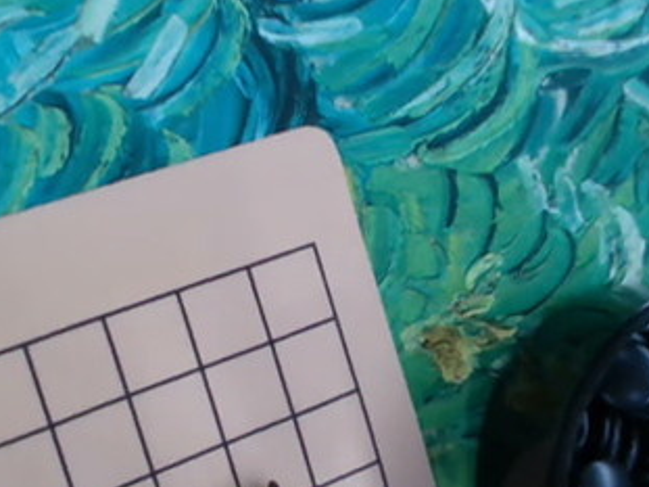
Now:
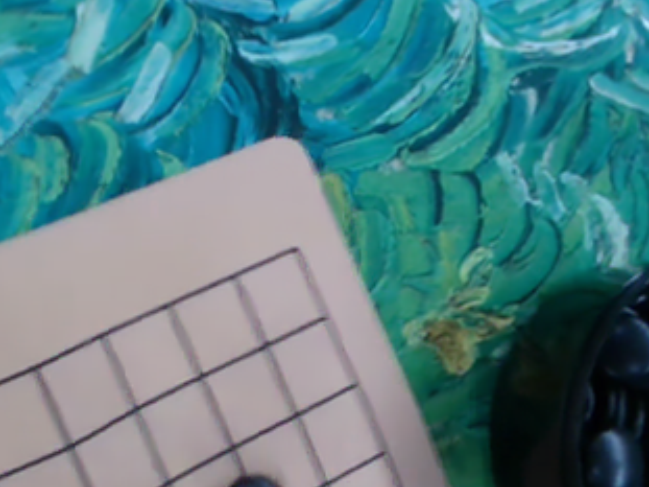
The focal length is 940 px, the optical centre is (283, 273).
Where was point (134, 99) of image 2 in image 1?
[144, 73]
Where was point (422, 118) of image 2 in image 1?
[445, 113]
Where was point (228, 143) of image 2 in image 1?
[239, 126]
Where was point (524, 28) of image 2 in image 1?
[561, 25]
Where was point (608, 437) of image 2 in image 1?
[598, 467]
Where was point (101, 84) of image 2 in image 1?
[111, 56]
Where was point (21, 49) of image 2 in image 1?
[30, 12]
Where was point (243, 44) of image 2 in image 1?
[263, 23]
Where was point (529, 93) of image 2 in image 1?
[559, 94]
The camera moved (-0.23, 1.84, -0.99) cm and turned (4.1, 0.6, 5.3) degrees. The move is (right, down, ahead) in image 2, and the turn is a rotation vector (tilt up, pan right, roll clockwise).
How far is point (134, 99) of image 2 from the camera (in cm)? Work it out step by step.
In image 1: (144, 73)
Lens distortion: small
Corrected for the turn = (144, 73) rotated by (-4.1, -0.6, -5.3) degrees = (121, 156)
Parallax in y = 156 - 99 = 57 px
Pixels from centre = 156 - 273 = -117 px
Depth = (focal length · move down - pixels from centre · move ahead) / parallax = (940 · 1.84 - (-117) · (-0.99)) / 57 = (1729.6 - 115.83) / 57 = 1613.77 / 57 = 28.3 cm
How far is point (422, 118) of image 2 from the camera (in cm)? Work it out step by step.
In image 1: (445, 113)
Lens distortion: small
Corrected for the turn = (445, 113) rotated by (-4.1, -0.6, -5.3) degrees = (421, 168)
Parallax in y = 168 - 118 = 50 px
Pixels from centre = 168 - 273 = -105 px
Depth = (focal length · move down - pixels from centre · move ahead) / parallax = (940 · 1.84 - (-105) · (-0.99)) / 50 = (1729.6 - 103.95) / 50 = 1625.65 / 50 = 32.5 cm
